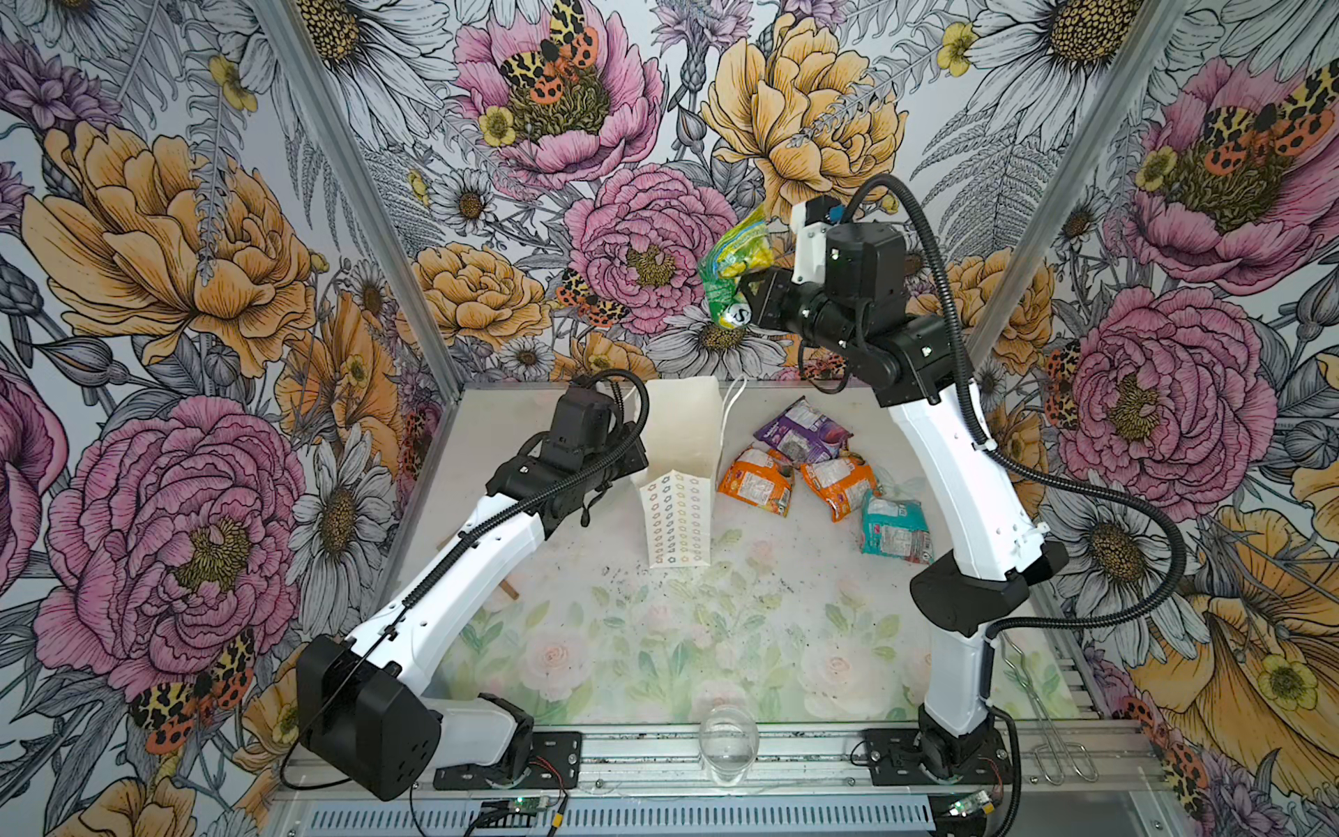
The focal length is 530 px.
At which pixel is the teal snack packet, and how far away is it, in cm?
(886, 529), 95.0 cm
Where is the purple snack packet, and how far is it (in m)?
(803, 434), 1.054 m
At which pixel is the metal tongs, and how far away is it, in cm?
(1048, 758), 76.4 cm
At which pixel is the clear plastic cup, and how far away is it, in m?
(729, 737), 0.786 m
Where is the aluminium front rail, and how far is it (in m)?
(1043, 755), 0.772 m
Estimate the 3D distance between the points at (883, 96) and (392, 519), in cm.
113.8
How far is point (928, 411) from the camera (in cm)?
46.1
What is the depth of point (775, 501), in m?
1.015
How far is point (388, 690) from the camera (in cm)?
39.3
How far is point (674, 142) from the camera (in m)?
0.876
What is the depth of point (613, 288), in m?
1.075
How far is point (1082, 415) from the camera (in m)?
0.894
